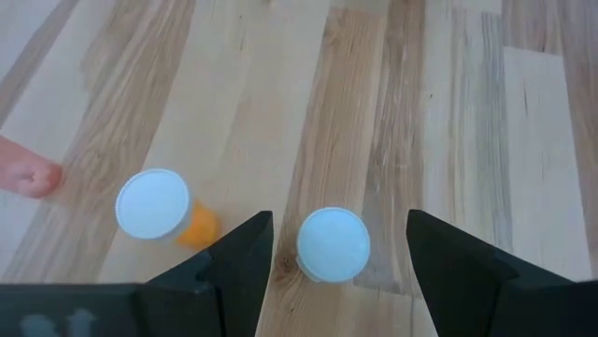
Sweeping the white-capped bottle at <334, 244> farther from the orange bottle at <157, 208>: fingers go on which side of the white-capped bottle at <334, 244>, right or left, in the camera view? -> left
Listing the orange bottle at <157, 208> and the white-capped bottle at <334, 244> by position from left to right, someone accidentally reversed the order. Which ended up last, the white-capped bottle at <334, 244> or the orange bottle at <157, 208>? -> the orange bottle
